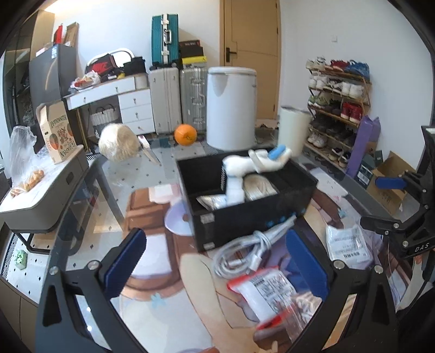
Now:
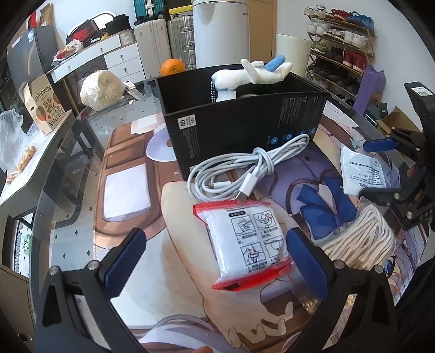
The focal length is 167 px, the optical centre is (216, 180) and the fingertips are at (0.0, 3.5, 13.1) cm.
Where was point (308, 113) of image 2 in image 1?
[300, 200]
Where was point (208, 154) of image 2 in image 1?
[219, 236]
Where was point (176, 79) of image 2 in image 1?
[194, 162]
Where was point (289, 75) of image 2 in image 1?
[288, 162]
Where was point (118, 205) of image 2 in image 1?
[142, 266]
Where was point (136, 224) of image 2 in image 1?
[159, 283]
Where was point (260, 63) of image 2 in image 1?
[265, 153]
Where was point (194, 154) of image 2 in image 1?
[209, 237]
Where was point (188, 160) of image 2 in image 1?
[204, 240]
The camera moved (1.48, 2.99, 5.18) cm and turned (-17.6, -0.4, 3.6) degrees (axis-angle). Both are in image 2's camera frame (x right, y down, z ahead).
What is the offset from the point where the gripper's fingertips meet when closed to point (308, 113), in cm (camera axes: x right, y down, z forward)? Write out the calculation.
Same point in image 1: (300, 200)
Lens distortion: too large to triangulate
Estimated depth ~ 15.4 cm
Right of the camera ~ 10.2 cm
Down from the camera ~ -7.4 cm
From the fingertips = (right, down, depth) - fingertips = (10.2, -7.4, 15.4) - (0.0, 3.5, 13.1) = (10.2, -10.9, 2.3) cm
Between the fingers? no
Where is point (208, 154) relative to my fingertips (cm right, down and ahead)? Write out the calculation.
Same point in image 1: (219, 236)
Lens distortion: too large to triangulate
Estimated depth ~ 14.7 cm
Right of the camera = (x - centre x) * depth / focal length = (208 - 216) * 14.7 / 167 = -0.7 cm
Down from the camera = (y - centre y) * depth / focal length = (154 - 180) * 14.7 / 167 = -2.3 cm
From the fingertips = (right, down, depth) - fingertips = (-0.7, -2.3, 14.7) - (0.0, 3.5, 13.1) = (-0.7, -5.8, 1.6) cm
Between the fingers? no
